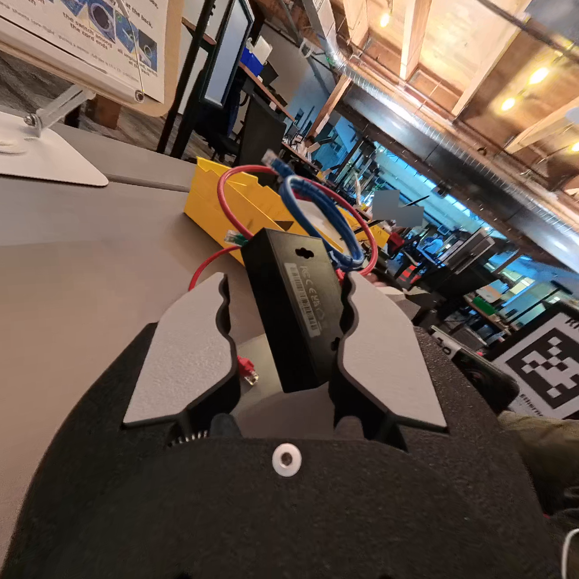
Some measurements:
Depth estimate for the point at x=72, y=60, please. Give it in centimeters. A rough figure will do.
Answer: 24
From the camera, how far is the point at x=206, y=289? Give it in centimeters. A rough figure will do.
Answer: 11
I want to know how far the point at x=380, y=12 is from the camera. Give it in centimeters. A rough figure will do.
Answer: 423
